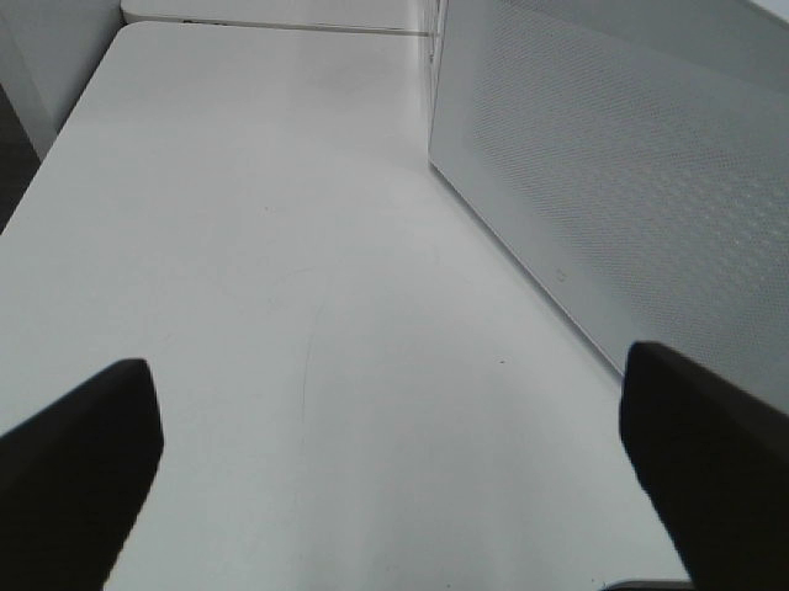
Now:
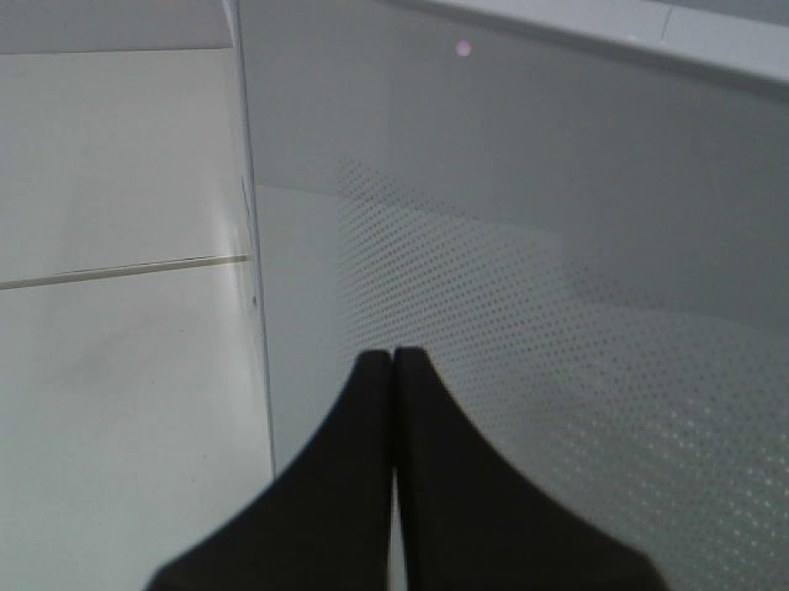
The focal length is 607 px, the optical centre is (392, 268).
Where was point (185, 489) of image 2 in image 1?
[379, 151]
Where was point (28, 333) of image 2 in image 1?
[294, 57]
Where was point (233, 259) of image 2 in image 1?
[419, 33]
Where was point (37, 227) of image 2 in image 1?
out of view
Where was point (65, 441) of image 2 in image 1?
[318, 116]
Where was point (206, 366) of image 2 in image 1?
[395, 95]
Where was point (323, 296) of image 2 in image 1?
[476, 29]
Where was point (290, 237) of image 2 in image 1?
out of view
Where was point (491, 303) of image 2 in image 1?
[546, 28]
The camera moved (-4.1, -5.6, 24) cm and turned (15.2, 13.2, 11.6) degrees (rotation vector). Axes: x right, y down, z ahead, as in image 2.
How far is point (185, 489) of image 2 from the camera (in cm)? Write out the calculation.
Match in image 1: (379, 151)
Lens distortion: small
Without the rotation = (379, 151) rotated by (-15.2, -13.2, -11.6) degrees = (230, 332)
Parallax in y = 332 - 489 = -157 px
Pixels from centre = 332 - 268 = 64 px
Depth = (focal length * move down - pixels from centre * move ahead) / parallax = (607 * (-5.6) - 64 * 24) / (-157) = (-3399.2 - 1536) / (-157) = -4935.2 / (-157) = 31.4 cm
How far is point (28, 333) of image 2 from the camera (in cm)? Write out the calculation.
Match in image 1: (294, 57)
Lens distortion: small
Without the rotation = (294, 57) rotated by (-15.2, -13.2, -11.6) degrees = (125, 255)
Parallax in x = 125 - 28 = 97 px
Pixels from centre = 125 - 392 = -267 px
Depth = (focal length * move right - pixels from centre * move ahead) / parallax = (607 * (-4.1) - (-267) * 24) / 97 = (-2488.7 - (-6408)) / 97 = 3919.3 / 97 = 40.4 cm
